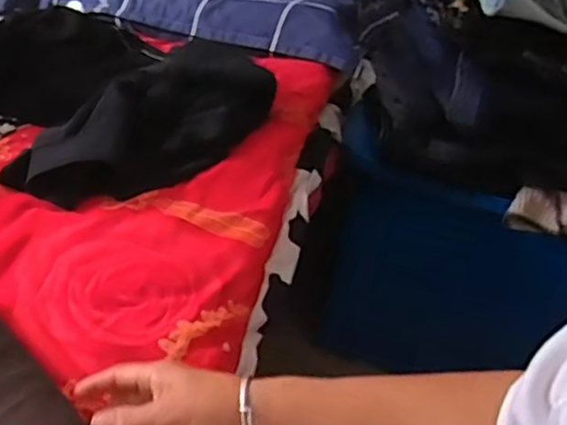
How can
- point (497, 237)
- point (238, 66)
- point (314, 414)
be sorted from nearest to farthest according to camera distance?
1. point (314, 414)
2. point (238, 66)
3. point (497, 237)

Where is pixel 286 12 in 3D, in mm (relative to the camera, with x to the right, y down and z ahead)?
(1, -350, 1143)

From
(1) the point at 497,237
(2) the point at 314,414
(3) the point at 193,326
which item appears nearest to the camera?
(2) the point at 314,414

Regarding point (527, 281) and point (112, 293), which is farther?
point (527, 281)

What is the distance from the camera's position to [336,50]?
44.36 inches

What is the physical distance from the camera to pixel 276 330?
1229 mm

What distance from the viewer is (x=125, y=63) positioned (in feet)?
3.562

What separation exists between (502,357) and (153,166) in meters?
0.686

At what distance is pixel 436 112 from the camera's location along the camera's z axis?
3.225 feet

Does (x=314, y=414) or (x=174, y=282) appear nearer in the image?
(x=314, y=414)

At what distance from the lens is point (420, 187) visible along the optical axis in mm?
1040

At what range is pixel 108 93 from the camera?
833 mm

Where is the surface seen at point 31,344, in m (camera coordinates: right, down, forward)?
(-0.224, 0.118, 0.565)

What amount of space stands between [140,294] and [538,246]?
2.137 ft

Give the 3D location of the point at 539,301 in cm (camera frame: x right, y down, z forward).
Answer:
(36.8, 12.6, 111.3)

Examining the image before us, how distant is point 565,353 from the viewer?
36.6 cm

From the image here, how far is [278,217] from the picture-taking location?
81.8cm

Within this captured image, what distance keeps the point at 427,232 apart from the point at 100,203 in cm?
54.7

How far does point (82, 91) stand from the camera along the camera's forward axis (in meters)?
1.019

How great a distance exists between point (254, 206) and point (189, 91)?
218mm

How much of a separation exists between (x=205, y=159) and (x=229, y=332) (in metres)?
0.261

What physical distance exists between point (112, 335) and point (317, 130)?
1.744ft
